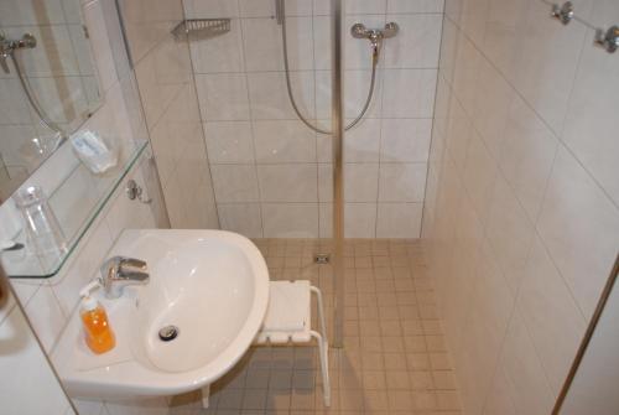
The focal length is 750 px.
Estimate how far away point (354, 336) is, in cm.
286.3
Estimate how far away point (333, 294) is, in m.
2.688
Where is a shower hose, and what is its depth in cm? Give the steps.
Position in the image: (292, 96)
Opposite edges: (284, 60), (369, 105)
Apparent size = √((369 − 284)² + (105 − 60)²) = 96 px
True size ≈ 35.8 cm
Depth = focal length × true size / apparent size = 750 × 35.8 / 96 = 279.7 cm
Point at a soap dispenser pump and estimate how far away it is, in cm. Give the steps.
Position in the image: (95, 322)
Opposite edges: (87, 286), (104, 352)
Apparent size = √((104 − 87)² + (352 − 286)²) = 68 px
True size ≈ 15.8 cm
Depth = focal length × true size / apparent size = 750 × 15.8 / 68 = 174.3 cm
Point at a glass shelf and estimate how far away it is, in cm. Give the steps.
Position in the image: (73, 212)
Opposite edges: (16, 276), (136, 140)
Apparent size = √((136 − 16)² + (276 − 140)²) = 181 px
True size ≈ 43.0 cm
Depth = focal length × true size / apparent size = 750 × 43.0 / 181 = 178.2 cm
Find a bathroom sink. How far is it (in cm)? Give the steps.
Position in the image: (178, 301)
Opposite edges: (69, 393), (258, 252)
Apparent size = √((258 − 69)² + (393 − 252)²) = 236 px
True size ≈ 61.8 cm
Depth = focal length × true size / apparent size = 750 × 61.8 / 236 = 196.4 cm
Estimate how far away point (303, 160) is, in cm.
280.9
